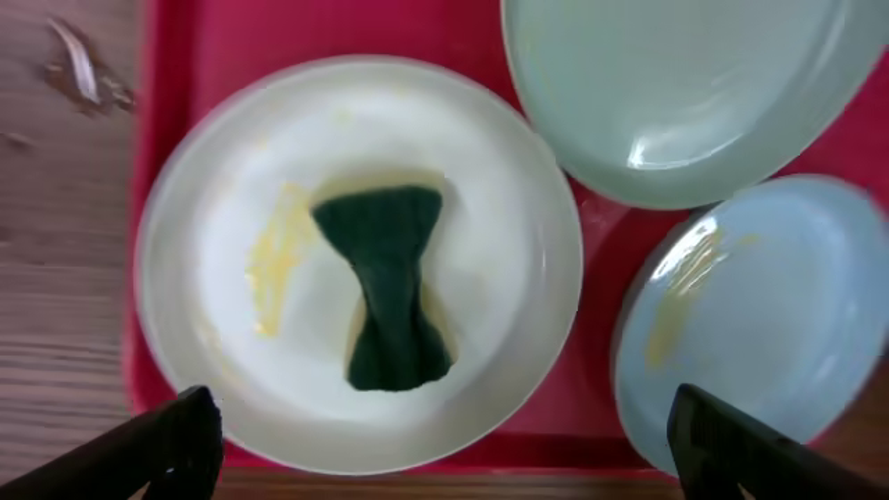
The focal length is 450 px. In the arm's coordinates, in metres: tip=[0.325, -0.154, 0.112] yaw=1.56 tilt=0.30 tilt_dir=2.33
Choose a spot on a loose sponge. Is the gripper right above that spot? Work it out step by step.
Loose sponge: pixel (385, 284)
Spot straight below the gripper: (394, 280)
Error right in the image ≈ -0.003 m
Error up in the image ≈ -0.001 m
Image right, in the arm's axes = (cos(yaw), sin(yaw)) = (cos(1.56), sin(1.56)) = (0.011, 1.000)
Image up, in the arm's axes = (-sin(yaw), cos(yaw)) = (-1.000, 0.011)
Move = error right × image right + error up × image up = -0.003 × (0.011, 1.000) + (-0.001) × (-1.000, 0.011) = (0.001, -0.003) m
Target = tip + move = (0.325, -0.154) + (0.001, -0.003) = (0.326, -0.157) m
Length of the move = √(0.001² + (-0.003)²) = 0.003 m
Lined up (within 0.02 m)? 0.003 < 0.02, so yes
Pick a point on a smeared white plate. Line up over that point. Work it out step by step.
Smeared white plate: pixel (224, 209)
Spot straight below the gripper: (394, 280)
Error right in the image ≈ -0.066 m
Error up in the image ≈ 0.027 m
Image right, in the arm's axes = (cos(yaw), sin(yaw)) = (cos(1.56), sin(1.56)) = (0.011, 1.000)
Image up, in the arm's axes = (-sin(yaw), cos(yaw)) = (-1.000, 0.011)
Move = error right × image right + error up × image up = -0.066 × (0.011, 1.000) + 0.027 × (-1.000, 0.011) = (-0.028, -0.066) m
Target = tip + move = (0.325, -0.154) + (-0.028, -0.066) = (0.297, -0.220) m
Length of the move = √((-0.028)² + (-0.066)²) = 0.072 m
Lined up before moving (within 0.02 m)? 0.072 ≥ 0.02, so no
